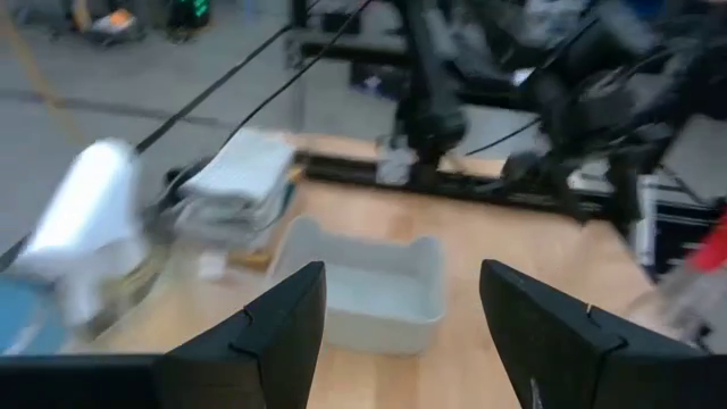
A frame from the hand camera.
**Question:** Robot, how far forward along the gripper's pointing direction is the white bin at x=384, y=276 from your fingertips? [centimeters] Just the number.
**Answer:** 36.0

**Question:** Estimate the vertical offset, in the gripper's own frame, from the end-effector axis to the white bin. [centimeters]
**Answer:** 21.3 down

